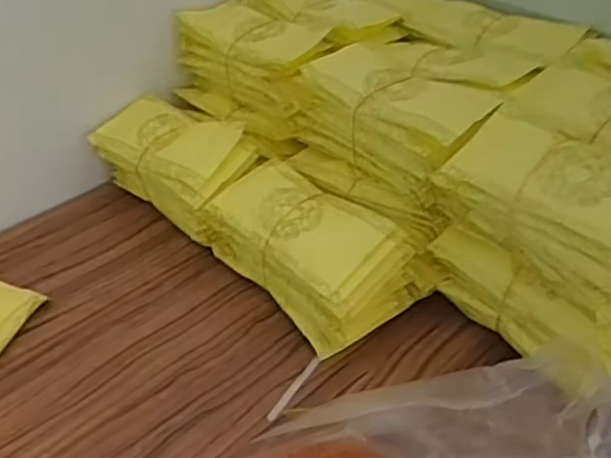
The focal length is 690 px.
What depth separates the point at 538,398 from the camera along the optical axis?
469mm

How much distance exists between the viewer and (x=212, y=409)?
54.3cm

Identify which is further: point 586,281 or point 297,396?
point 297,396

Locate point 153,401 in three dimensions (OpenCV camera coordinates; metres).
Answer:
(-0.122, 0.138, 0.553)

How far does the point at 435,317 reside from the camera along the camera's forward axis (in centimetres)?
61.1

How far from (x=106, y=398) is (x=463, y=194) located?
1.078ft

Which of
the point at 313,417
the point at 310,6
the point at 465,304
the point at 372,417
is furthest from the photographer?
the point at 310,6

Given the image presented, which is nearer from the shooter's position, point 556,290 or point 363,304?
point 556,290

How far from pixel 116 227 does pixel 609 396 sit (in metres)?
0.50

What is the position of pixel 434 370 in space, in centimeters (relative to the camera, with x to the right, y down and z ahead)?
(10.7, 11.7, 57.2)

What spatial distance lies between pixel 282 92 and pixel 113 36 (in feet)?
1.11

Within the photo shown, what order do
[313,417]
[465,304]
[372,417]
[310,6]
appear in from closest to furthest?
1. [372,417]
2. [313,417]
3. [465,304]
4. [310,6]

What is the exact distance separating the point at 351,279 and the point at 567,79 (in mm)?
260

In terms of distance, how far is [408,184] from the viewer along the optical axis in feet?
1.91

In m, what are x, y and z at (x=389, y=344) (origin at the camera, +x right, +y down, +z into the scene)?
(0.071, 0.099, 0.588)

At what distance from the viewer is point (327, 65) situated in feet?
2.07

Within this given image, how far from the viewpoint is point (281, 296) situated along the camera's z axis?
1.989 ft

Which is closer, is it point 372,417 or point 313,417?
point 372,417

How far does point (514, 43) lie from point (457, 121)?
0.17 m

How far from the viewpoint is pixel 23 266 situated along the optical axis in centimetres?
68.2

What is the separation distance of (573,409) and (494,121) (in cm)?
23.2

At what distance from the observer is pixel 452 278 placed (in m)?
0.59

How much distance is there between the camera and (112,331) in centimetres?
61.1
